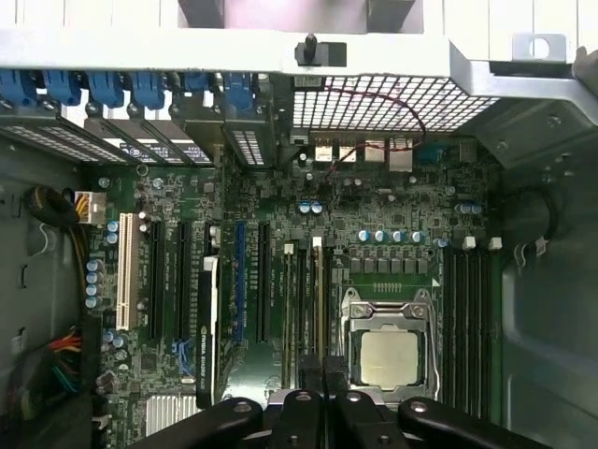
1. Camera-to-point 304,228 range? Reply in plain English.
Relative to the camera, point 304,228 sits at a depth of 28.8 centimeters.
2. Tell me the distance between point 145,252 and point 304,228. Reply in plain English.
A straight line from point 145,252 to point 304,228 would be 12.4 centimeters long.
3. How far does the camera sit from point 295,272? Reply in plain English.
The camera is separated from point 295,272 by 28.4 centimeters.
4. Give me the direct distance from point 295,272 to point 410,406. Reply in plain English.
Straight-line distance, point 295,272 to point 410,406: 18.0 centimeters.
5. I want to know how far point 334,141 is from the camera. Reply in plain English.
The camera is separated from point 334,141 by 27.2 centimeters.
6. What's the z-distance of point 497,128 from the camera? Reply in plain English.
From the look of it, point 497,128 is 22.3 centimeters from the camera.
7. What distance is point 410,406 from the camera at? Reply in plain English.
Measured from the camera, point 410,406 is 10.9 centimeters away.
